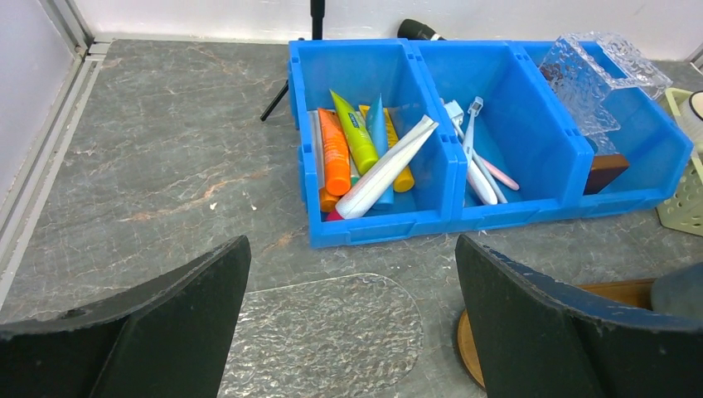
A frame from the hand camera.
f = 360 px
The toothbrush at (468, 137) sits 47.6 centimetres from the camera.
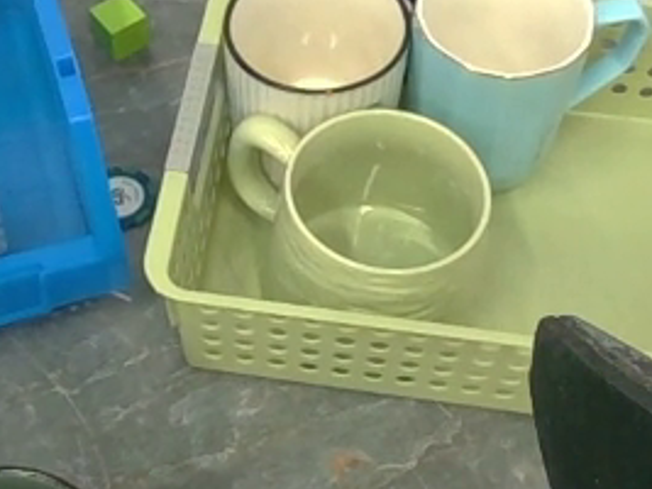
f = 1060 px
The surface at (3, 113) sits 58.2 centimetres from the camera.
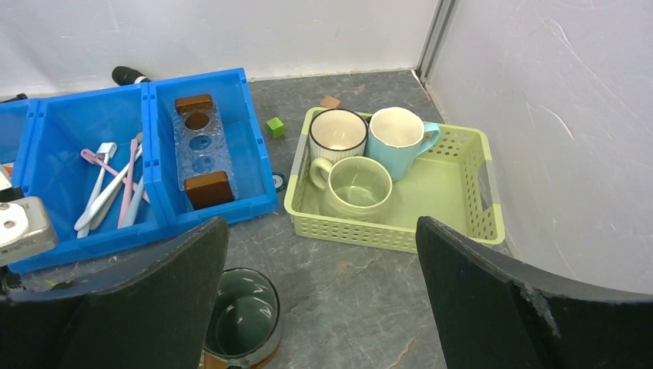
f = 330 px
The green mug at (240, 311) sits 41.2 centimetres from the camera.
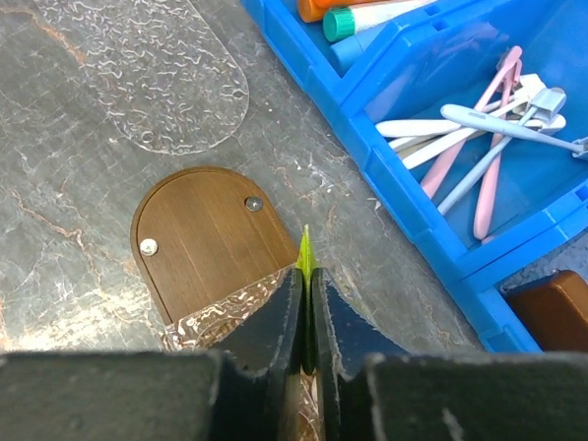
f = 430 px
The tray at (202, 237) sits 30.0 centimetres from the camera.
